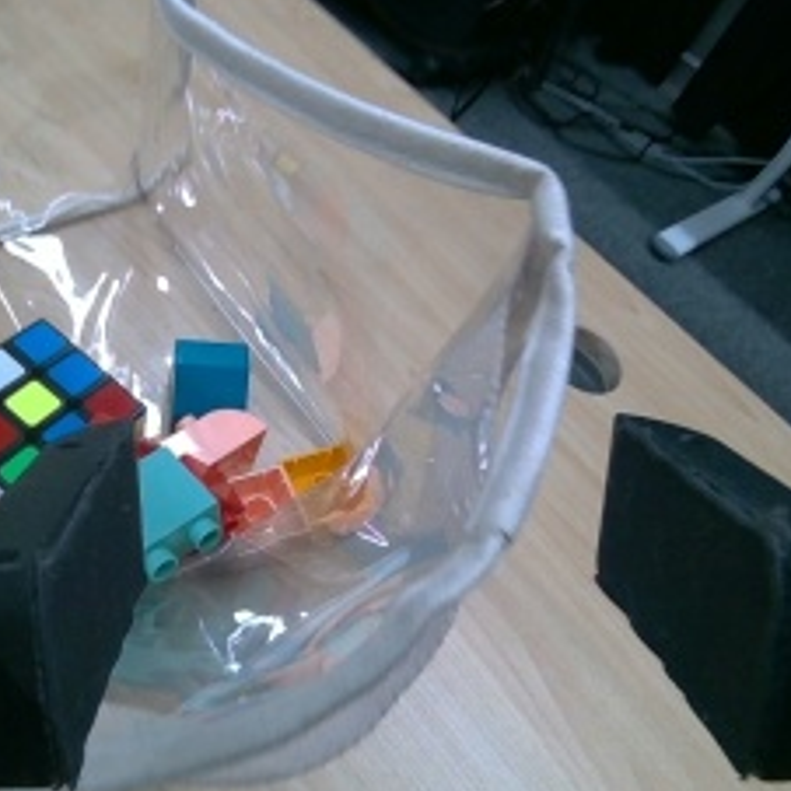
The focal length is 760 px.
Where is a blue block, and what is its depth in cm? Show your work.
Position in the image: (208, 379)
Edge pixels: (173, 383), (250, 383)
Span in the image = 250 - 173 = 77 px
Real span ≈ 3.2 cm
Depth = focal length × real span / span in the image = 760 × 3.2 / 77 = 31.6 cm
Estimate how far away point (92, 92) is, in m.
0.449
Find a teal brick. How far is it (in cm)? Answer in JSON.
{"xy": [180, 509], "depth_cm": 25.8}
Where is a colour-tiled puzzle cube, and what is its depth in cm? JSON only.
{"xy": [26, 404], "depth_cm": 26.0}
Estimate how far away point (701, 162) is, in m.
1.913
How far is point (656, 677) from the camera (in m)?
0.335
